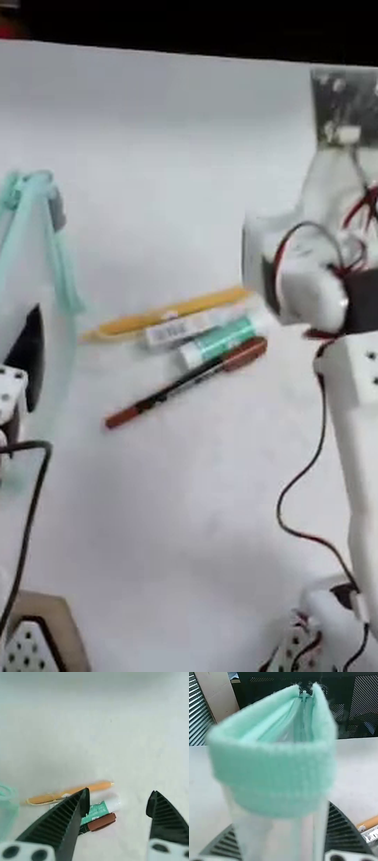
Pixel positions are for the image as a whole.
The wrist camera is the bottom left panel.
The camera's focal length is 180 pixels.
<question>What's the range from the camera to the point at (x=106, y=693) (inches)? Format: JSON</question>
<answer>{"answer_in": 12.1}</answer>
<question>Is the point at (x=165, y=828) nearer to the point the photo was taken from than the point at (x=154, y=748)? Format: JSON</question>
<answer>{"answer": true}</answer>
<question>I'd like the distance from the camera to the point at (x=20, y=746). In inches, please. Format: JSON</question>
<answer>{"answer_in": 12.1}</answer>
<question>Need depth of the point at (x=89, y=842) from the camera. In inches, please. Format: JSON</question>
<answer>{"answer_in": 10.1}</answer>
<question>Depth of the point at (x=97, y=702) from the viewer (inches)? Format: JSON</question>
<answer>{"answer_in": 12.1}</answer>
